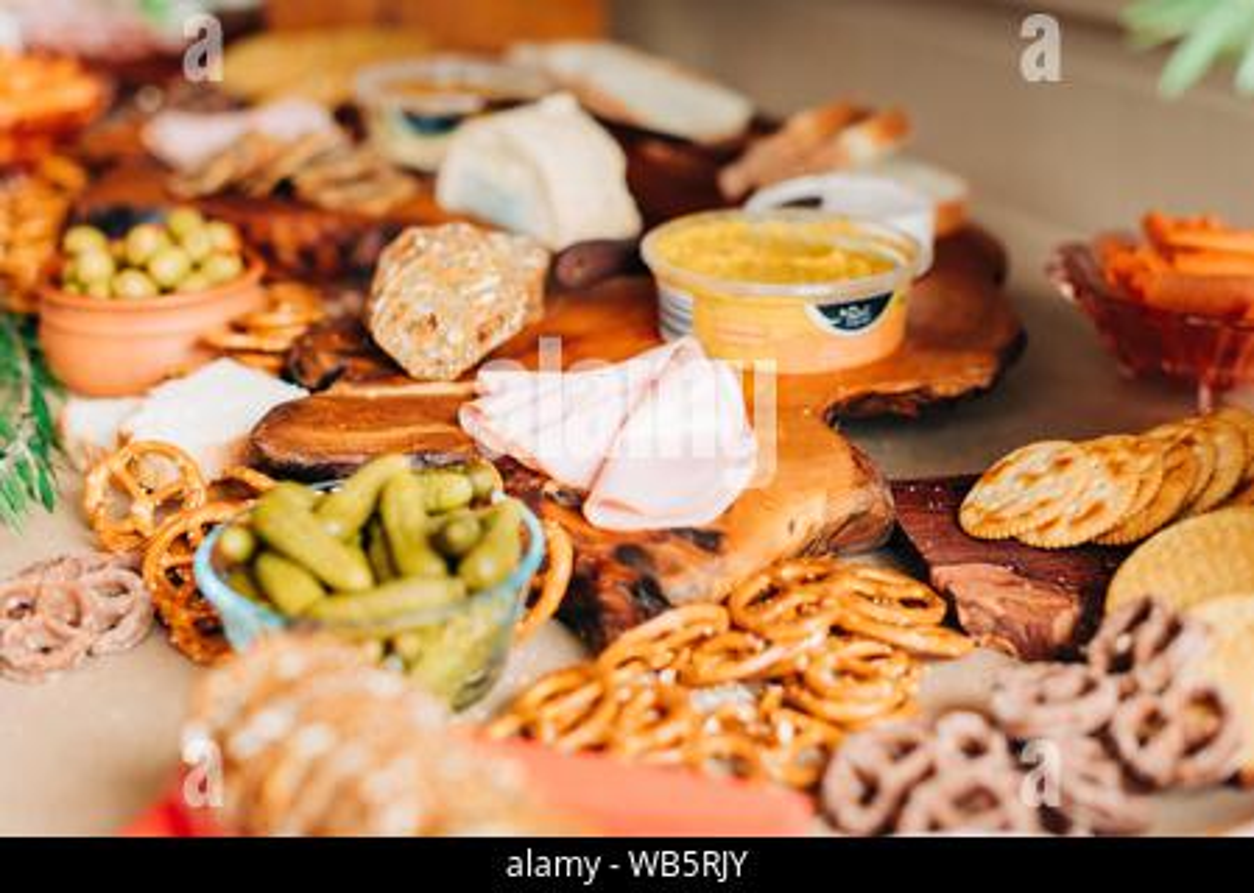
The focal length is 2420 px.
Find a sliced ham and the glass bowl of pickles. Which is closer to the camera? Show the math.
Sliced ham: at (627, 433), depth: about 97.2 cm
Glass bowl of pickles: at (384, 570), depth: about 87.8 cm
Compare the depths: 87.8 < 97.2
Closer to the camera: glass bowl of pickles
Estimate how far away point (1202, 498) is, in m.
0.976
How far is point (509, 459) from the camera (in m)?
1.002
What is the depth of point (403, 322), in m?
1.107
